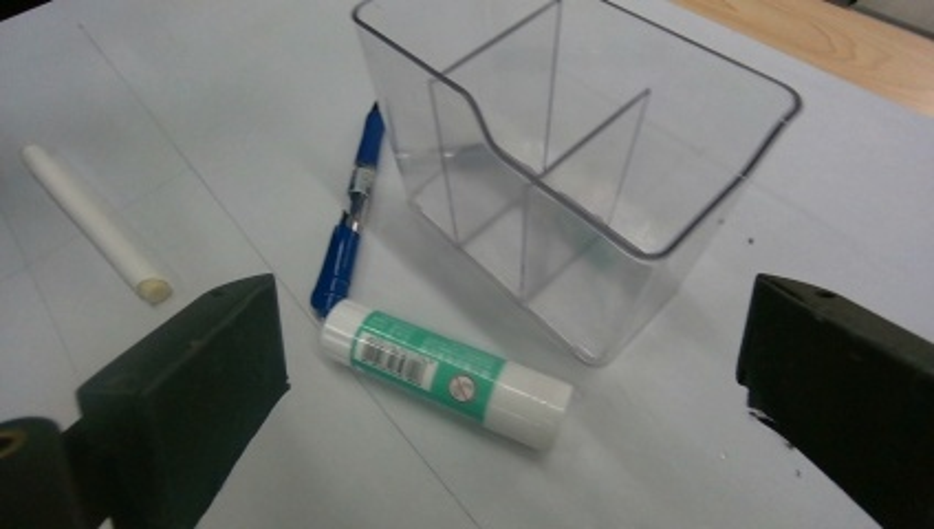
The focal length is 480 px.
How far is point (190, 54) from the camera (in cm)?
32.4
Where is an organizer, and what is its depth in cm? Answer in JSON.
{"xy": [578, 223], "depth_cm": 13.0}
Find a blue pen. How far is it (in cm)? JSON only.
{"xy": [331, 287], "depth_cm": 21.2}
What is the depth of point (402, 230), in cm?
23.6
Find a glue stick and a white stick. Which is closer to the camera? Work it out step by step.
Glue stick: at (501, 393), depth: about 16.8 cm
White stick: at (87, 208), depth: about 24.7 cm
Depths: 16.8 < 24.7
Answer: glue stick
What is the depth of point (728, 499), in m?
0.168
